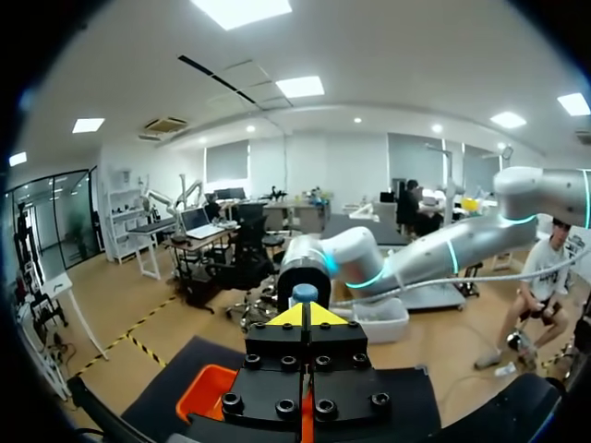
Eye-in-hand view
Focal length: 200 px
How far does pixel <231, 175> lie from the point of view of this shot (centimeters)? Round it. approximately 524 cm
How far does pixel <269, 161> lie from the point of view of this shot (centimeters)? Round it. approximately 492 cm
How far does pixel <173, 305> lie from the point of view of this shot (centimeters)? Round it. approximately 173 cm
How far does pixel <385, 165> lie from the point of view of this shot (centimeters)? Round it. approximately 437 cm
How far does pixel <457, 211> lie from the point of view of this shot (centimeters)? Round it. approximately 290 cm
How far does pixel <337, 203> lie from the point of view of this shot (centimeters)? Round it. approximately 478 cm
